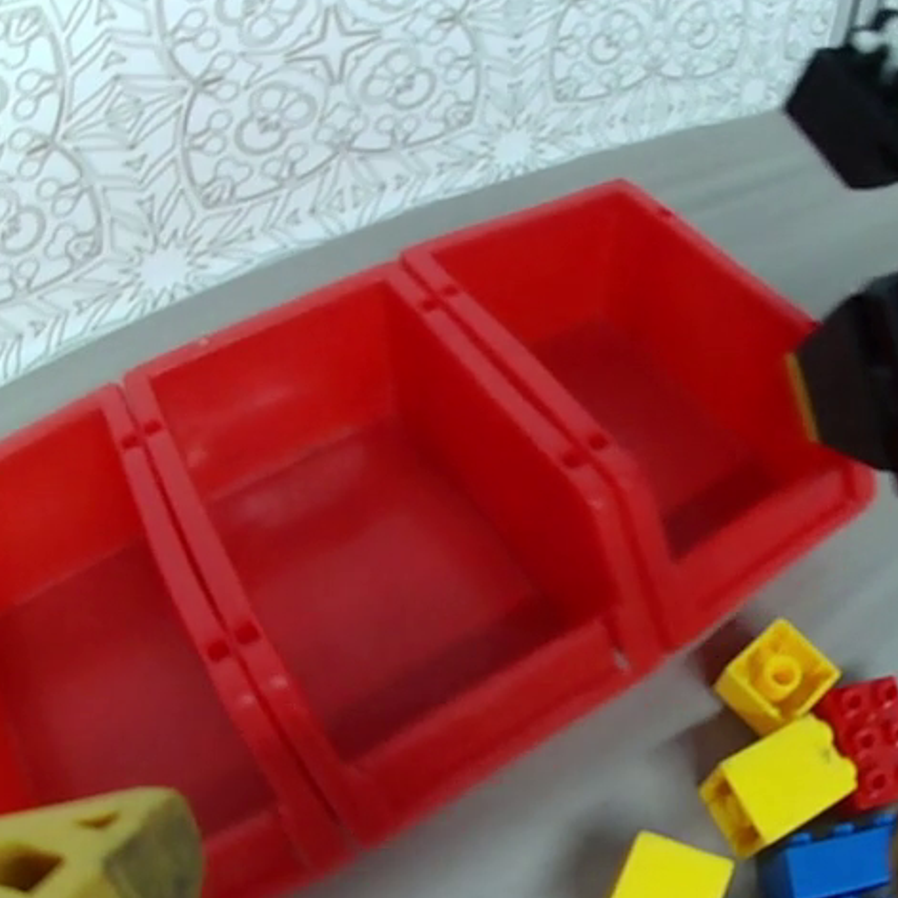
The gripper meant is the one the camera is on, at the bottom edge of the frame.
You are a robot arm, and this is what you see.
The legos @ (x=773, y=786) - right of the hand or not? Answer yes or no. yes
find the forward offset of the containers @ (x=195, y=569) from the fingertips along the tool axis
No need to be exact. approximately 0.13 meters
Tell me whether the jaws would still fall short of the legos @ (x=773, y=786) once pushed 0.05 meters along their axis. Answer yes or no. yes
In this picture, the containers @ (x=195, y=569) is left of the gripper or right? left
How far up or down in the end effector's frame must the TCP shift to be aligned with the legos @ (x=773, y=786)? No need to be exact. 0.12 meters down
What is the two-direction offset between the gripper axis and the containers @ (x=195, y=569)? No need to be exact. 0.10 meters left / 0.05 meters down
